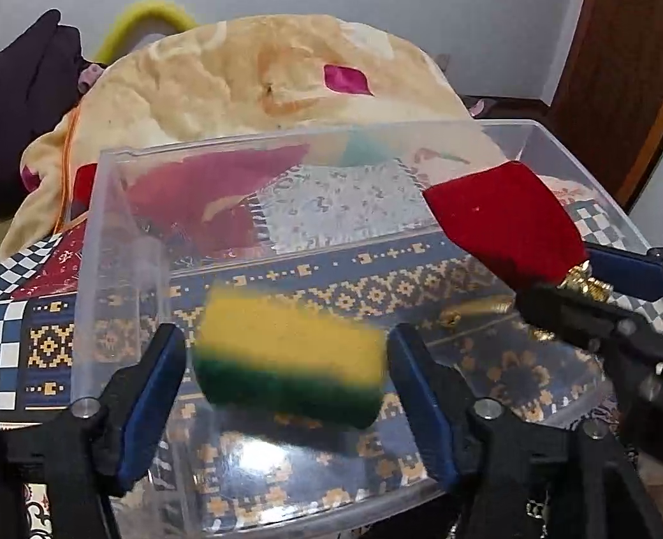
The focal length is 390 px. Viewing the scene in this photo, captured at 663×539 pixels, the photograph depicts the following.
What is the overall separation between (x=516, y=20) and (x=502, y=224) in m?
2.07

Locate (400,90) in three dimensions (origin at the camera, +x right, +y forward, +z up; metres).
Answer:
(0.133, 0.656, 0.321)

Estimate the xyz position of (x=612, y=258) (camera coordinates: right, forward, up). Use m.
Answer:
(0.121, 0.136, 0.001)

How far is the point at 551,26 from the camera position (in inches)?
64.07

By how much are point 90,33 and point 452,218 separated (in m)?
1.47

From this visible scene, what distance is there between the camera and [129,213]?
167 millimetres

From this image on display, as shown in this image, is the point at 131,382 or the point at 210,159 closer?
the point at 131,382

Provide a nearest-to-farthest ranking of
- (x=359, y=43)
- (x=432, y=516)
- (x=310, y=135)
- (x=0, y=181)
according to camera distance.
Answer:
1. (x=432, y=516)
2. (x=310, y=135)
3. (x=0, y=181)
4. (x=359, y=43)

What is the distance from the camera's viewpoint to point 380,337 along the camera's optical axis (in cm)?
12.4

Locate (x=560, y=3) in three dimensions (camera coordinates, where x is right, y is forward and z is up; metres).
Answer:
(1.326, 1.514, 1.395)

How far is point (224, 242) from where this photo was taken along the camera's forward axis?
20.7 cm

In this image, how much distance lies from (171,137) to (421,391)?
1.812 feet

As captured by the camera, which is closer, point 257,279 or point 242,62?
point 257,279

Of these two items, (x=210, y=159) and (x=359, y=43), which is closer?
(x=210, y=159)

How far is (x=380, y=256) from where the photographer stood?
0.756ft

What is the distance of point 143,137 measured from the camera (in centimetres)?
50.0

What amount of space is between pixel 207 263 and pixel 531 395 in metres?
0.19

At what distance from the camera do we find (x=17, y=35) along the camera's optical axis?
85.9cm

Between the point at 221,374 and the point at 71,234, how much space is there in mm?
289

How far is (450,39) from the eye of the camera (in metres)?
1.55

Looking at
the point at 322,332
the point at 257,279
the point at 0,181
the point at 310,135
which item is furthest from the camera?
the point at 0,181

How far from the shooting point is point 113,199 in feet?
0.47
